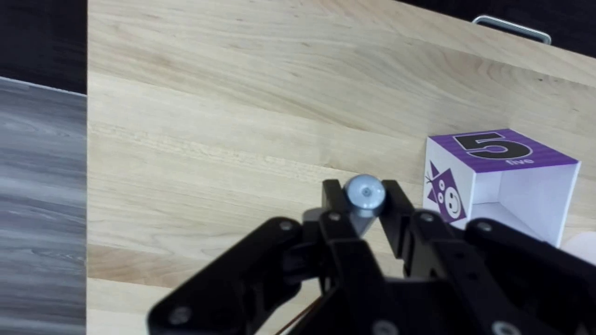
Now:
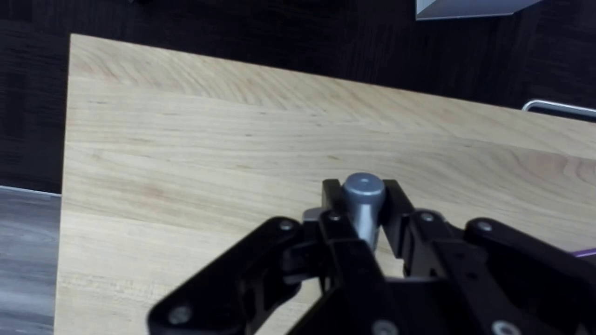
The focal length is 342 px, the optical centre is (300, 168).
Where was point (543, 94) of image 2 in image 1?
[520, 20]
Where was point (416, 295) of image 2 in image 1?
on the gripper
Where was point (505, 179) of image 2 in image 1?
[434, 72]
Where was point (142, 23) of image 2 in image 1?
out of view
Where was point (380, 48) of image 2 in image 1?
out of view
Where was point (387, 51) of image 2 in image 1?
out of view
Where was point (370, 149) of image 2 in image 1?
[335, 40]
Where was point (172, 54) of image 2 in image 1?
out of view
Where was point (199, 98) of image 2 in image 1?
out of view
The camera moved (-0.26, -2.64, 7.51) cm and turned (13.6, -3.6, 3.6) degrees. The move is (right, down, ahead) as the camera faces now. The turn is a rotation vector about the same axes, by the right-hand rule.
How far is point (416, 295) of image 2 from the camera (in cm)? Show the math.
Match in image 1: it moves with the camera, so can't triangulate
Estimated depth ~ 9.1 cm
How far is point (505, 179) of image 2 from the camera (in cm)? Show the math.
Match in image 1: (434, 72)
Lens distortion: small
Corrected for the turn = (434, 72) rotated by (-13.6, 3.6, -3.6) degrees = (450, 146)
Shift in x = 450 - 505 = -55 px
Pixels from centre = 450 - 300 = 150 px
Depth = (focal length * move right - pixels from centre * move ahead) / shift = (342 * (-0.26) - 150 * 7.51) / (-55) = (-88.92 - 1126.5) / (-55) = -1215.42 / (-55) = 22.1 cm
